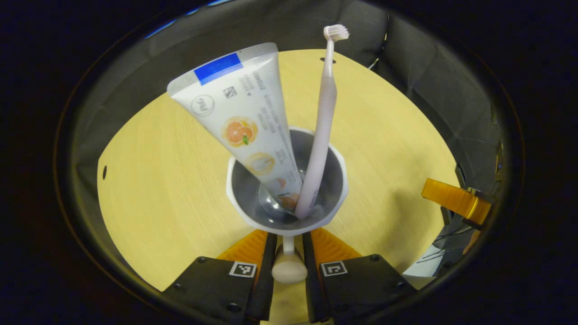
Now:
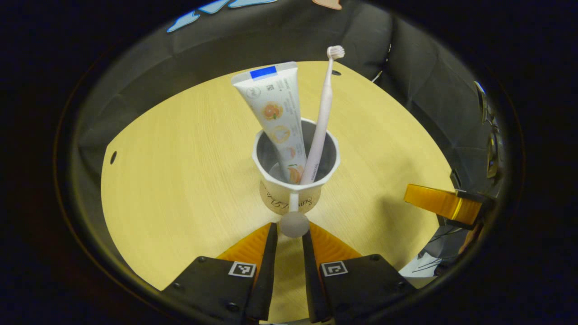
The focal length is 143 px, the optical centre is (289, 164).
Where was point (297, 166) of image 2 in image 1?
[290, 193]
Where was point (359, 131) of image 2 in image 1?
[362, 126]
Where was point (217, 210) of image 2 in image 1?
[210, 230]
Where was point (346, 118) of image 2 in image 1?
[346, 112]
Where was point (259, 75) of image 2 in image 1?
[211, 72]
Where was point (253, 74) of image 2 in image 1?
[200, 72]
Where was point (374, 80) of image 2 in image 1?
[370, 67]
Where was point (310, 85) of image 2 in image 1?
[302, 75]
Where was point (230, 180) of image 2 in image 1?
[219, 197]
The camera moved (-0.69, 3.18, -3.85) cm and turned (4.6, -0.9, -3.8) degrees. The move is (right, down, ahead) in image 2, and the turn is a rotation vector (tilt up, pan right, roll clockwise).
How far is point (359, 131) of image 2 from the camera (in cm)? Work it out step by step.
Same point in image 1: (362, 126)
Lens distortion: too large to triangulate
Depth by eye ~ 28.9 cm
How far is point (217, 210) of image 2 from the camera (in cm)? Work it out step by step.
Same point in image 1: (210, 230)
Lens distortion: too large to triangulate
Depth by eye ~ 19.4 cm
